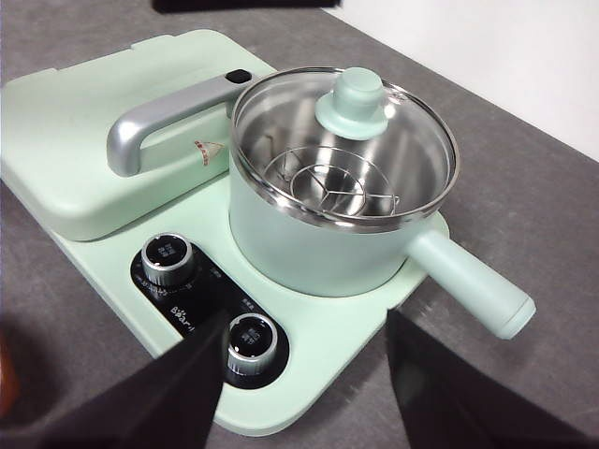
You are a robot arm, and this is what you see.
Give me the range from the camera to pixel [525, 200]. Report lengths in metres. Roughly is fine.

0.50 metres from the camera.

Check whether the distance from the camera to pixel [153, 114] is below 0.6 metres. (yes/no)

yes

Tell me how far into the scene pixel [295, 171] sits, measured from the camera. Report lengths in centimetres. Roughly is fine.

The depth is 35 centimetres.

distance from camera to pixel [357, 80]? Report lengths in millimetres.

The camera is 260 millimetres from pixel [357, 80].

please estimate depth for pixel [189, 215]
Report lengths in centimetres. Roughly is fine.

Roughly 34 centimetres from the viewpoint.

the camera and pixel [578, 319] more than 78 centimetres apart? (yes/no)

no

